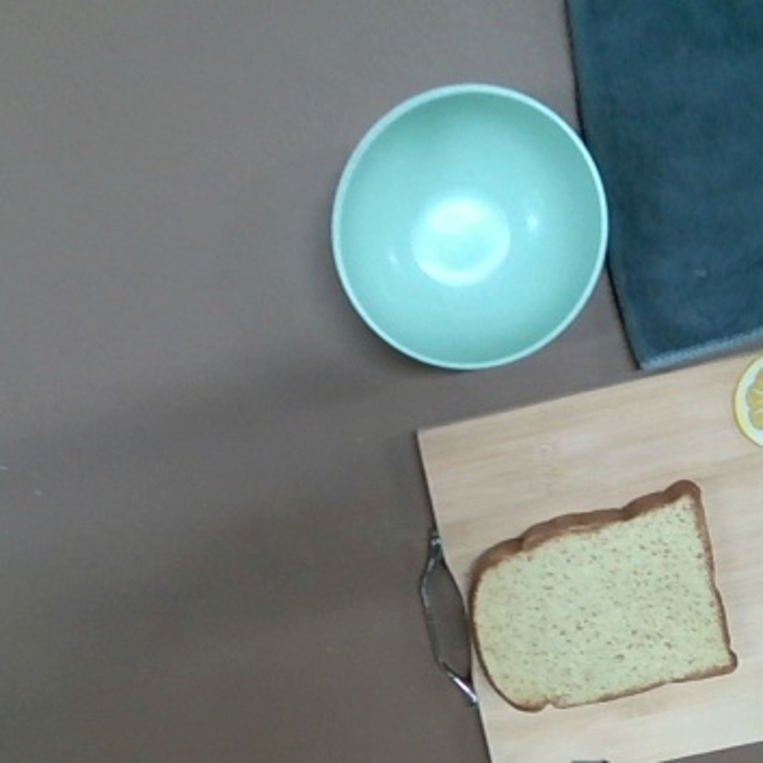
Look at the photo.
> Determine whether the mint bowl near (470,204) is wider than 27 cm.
No
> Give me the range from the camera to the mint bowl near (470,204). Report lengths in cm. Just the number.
44.1
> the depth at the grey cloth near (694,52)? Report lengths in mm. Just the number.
430
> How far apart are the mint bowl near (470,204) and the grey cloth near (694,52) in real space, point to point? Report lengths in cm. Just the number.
13.9
